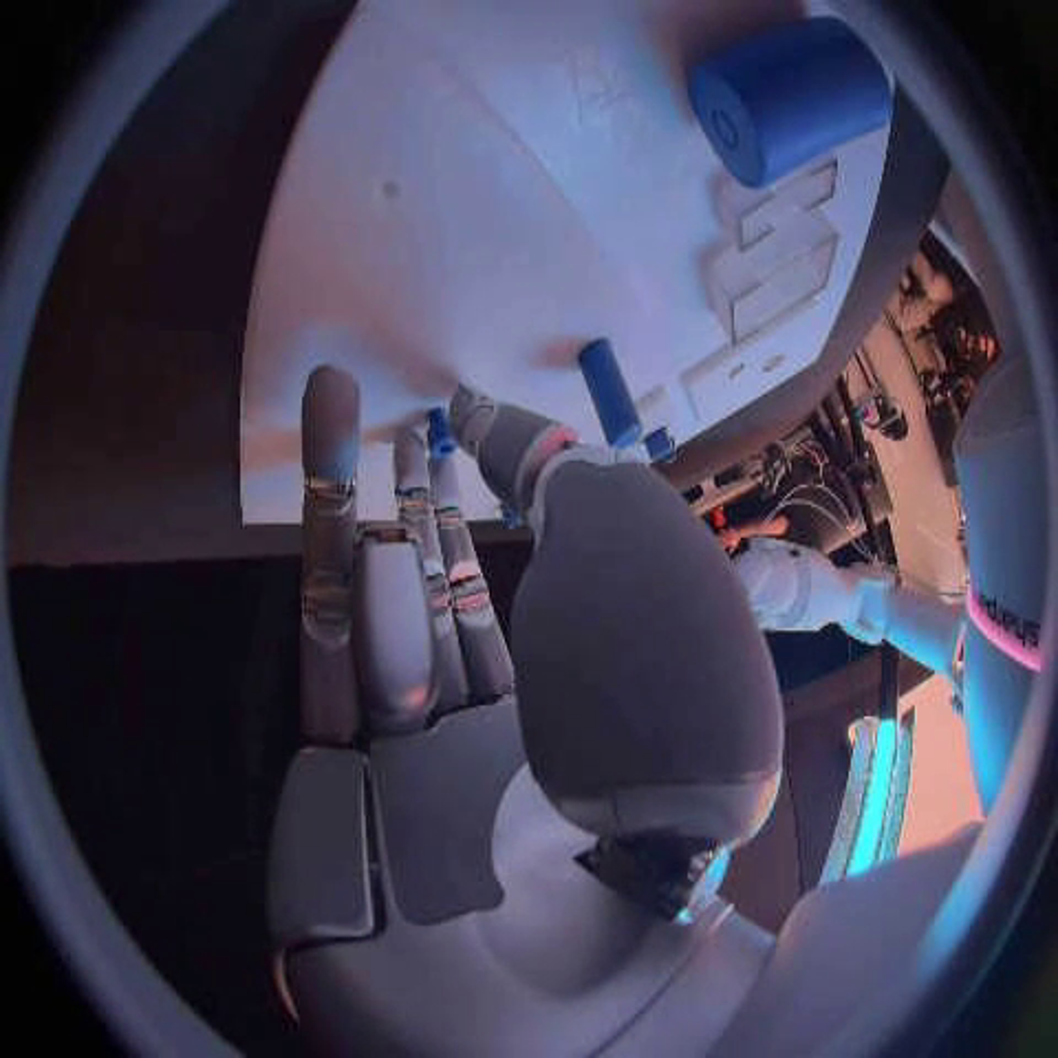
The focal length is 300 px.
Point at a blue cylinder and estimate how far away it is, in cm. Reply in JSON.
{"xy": [611, 397], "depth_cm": 11.5}
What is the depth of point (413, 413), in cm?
13.6
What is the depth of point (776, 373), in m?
0.219
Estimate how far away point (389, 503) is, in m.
0.210
